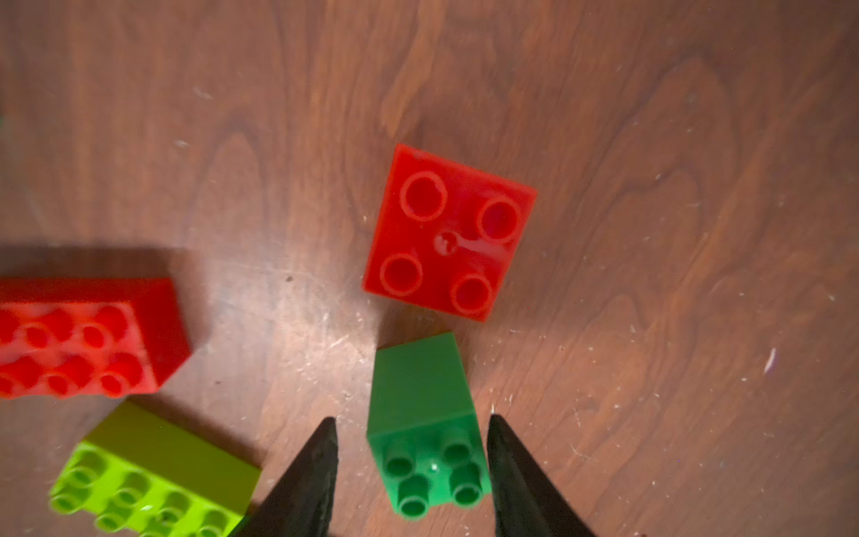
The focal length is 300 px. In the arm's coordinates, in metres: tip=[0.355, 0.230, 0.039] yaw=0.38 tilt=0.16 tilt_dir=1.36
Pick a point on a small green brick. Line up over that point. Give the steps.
Small green brick: pixel (418, 381)
Where the gripper would land: (416, 434)
Offset right in the image ≈ 0.001 m
Offset up in the image ≈ 0.014 m
Image right, in the arm's axes = (cos(yaw), sin(yaw)) = (cos(0.38), sin(0.38)) = (0.929, 0.371)
Image up, in the arm's axes = (-sin(yaw), cos(yaw)) = (-0.371, 0.929)
Move = offset right * image right + offset up * image up = 0.001 * (0.929, 0.371) + 0.014 * (-0.371, 0.929) = (-0.004, 0.013) m
Goal = tip + move = (0.355, 0.230) + (-0.004, 0.013) = (0.351, 0.243) m
Distance to move = sqrt((-0.004)^2 + 0.013^2) = 0.014 m
Lined up before the move (within 0.02 m)? 0.014 < 0.02, so yes
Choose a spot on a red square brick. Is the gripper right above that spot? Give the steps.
Red square brick: pixel (448, 232)
Where the gripper would land: (416, 434)
Offset right in the image ≈ 0.006 m
Offset up in the image ≈ 0.063 m
Image right, in the arm's axes = (cos(yaw), sin(yaw)) = (cos(0.38), sin(0.38)) = (0.929, 0.371)
Image up, in the arm's axes = (-sin(yaw), cos(yaw)) = (-0.371, 0.929)
Move = offset right * image right + offset up * image up = 0.006 * (0.929, 0.371) + 0.063 * (-0.371, 0.929) = (-0.018, 0.061) m
Goal = tip + move = (0.355, 0.230) + (-0.018, 0.061) = (0.337, 0.291) m
Distance to move = sqrt((-0.018)^2 + 0.061^2) = 0.064 m
Lined up (within 0.02 m)? 0.064 >= 0.02, so no
